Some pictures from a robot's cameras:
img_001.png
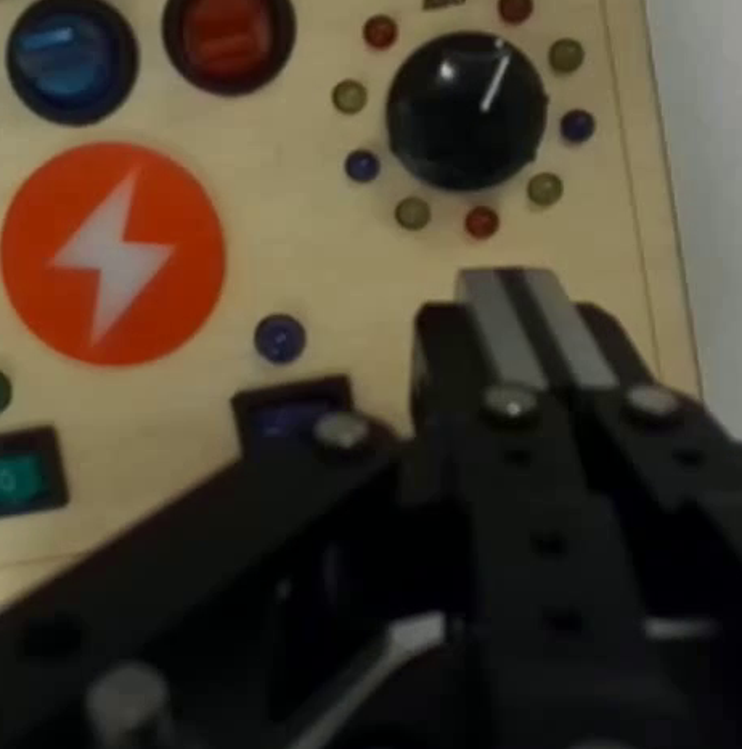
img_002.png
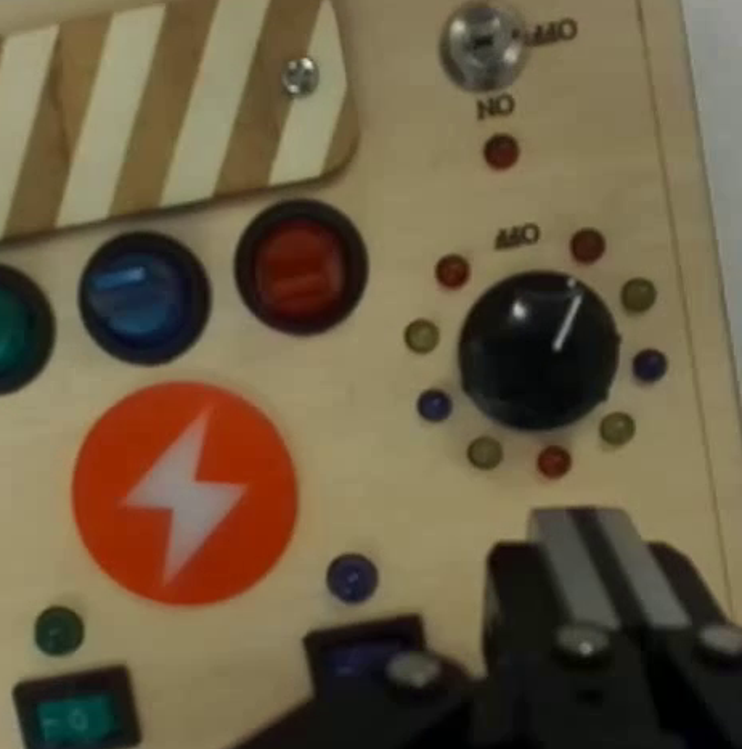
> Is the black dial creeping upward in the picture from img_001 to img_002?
no
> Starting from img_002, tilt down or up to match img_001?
down
